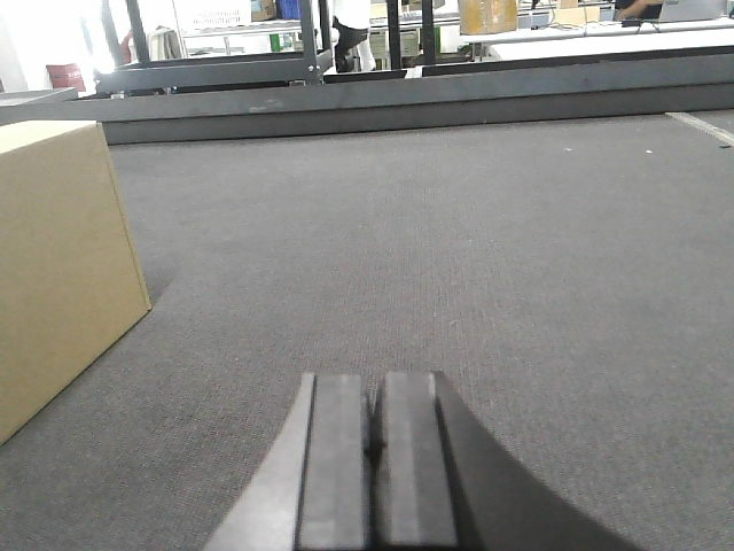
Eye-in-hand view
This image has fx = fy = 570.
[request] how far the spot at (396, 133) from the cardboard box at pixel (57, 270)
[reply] The actual distance between the spot at (396, 133) and the cardboard box at pixel (57, 270) is close to 66 centimeters.
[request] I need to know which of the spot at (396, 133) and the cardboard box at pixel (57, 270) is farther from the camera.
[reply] Out of the spot at (396, 133) and the cardboard box at pixel (57, 270), the one further from the camera is the spot at (396, 133).
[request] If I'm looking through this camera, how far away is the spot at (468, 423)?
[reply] Measured from the camera, the spot at (468, 423) is 10 centimeters away.
